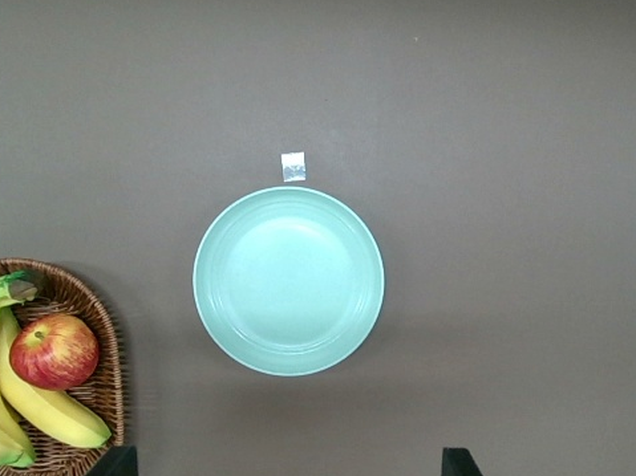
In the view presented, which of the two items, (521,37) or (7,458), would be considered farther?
(521,37)

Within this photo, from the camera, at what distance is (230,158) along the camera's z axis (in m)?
0.542

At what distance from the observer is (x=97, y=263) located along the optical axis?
54.4cm

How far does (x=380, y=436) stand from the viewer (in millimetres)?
559

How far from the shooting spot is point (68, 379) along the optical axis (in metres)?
0.481

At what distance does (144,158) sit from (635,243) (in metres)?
0.535

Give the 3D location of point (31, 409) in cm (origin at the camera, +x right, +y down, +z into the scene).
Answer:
(-27.9, 16.7, 49.3)

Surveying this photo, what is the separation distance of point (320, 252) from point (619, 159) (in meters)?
0.335

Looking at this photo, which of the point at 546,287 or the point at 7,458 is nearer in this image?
the point at 7,458

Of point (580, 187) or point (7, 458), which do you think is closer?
point (7, 458)

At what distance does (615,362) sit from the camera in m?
0.560

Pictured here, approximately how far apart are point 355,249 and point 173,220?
0.194 metres

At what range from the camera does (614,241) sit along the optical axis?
554mm

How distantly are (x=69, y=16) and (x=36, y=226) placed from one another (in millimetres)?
217

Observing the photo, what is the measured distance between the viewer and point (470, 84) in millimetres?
542

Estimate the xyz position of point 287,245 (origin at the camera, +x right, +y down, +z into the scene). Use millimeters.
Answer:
(-32, 9, 545)

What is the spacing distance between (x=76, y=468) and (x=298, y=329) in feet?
0.917

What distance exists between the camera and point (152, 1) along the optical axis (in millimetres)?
534

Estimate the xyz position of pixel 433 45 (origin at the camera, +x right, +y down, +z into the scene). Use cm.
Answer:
(12.0, -19.9, 54.0)

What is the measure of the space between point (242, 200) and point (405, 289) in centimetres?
19.6

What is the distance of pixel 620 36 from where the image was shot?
21.34 inches
